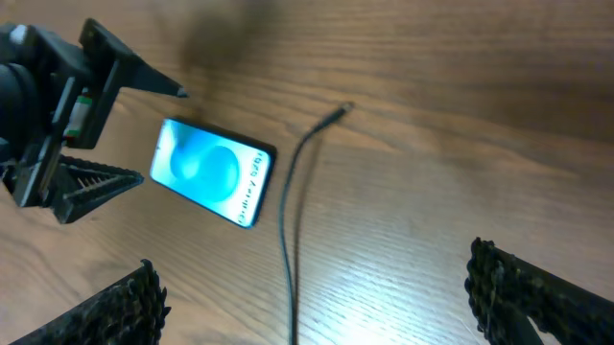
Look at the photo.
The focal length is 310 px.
**At what distance from the camera does the point at [334, 82] appear, in mm? No need to be exact.**
Approximately 265 millimetres

**farther from camera: the point at [571, 149] or the point at [67, 252]?**
The point at [67, 252]

**Let me know the depth of the point at [385, 261]. (in mm) No need to be exact.**
Approximately 228 millimetres

**what depth is the point at [385, 70] at
(in mm) No need to be exact.**
Approximately 246 millimetres

**Which one is closer to the lens, the point at [302, 289] or the point at [42, 124], in this image?**
The point at [42, 124]

